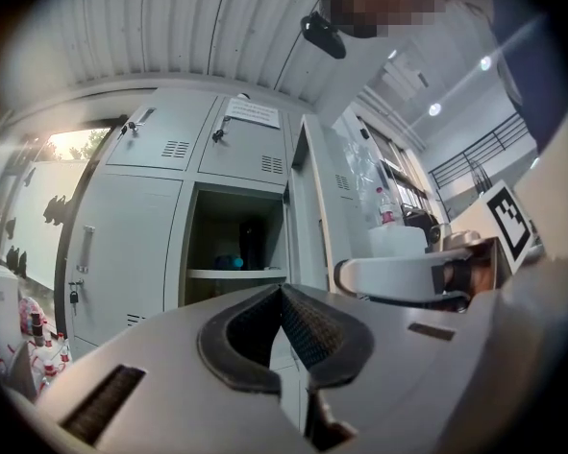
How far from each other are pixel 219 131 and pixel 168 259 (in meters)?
0.36

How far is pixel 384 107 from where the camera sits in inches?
115.56

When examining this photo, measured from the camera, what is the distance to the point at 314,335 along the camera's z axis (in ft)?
0.24

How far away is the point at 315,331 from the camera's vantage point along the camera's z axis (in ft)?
0.23

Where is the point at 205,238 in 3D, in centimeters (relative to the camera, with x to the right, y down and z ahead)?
(-32.7, 5.1, 55.7)

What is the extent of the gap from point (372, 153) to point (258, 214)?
220.2cm

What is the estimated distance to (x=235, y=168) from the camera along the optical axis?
368 mm

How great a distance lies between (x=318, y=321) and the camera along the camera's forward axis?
7.0cm

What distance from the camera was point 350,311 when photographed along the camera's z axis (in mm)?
69

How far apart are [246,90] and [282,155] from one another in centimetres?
124.8

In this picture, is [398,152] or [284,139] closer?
[284,139]

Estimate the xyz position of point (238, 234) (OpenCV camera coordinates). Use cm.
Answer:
(-20.0, 3.5, 62.3)

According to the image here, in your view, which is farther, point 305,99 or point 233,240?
point 305,99

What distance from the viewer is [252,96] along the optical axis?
1.08 meters

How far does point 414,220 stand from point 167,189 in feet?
7.47

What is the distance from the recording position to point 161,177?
0.28m

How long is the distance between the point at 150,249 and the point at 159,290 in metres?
0.09

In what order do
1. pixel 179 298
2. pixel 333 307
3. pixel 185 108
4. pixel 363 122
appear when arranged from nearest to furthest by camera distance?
pixel 333 307, pixel 179 298, pixel 185 108, pixel 363 122

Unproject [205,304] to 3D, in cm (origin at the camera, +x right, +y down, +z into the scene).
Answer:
(-4.7, 4.8, 7.6)

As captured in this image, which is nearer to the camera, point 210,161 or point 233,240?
point 210,161

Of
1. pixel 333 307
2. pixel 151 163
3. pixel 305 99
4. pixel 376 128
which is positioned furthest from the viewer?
pixel 376 128

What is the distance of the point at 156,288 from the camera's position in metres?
0.22

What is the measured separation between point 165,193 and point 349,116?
2.95m
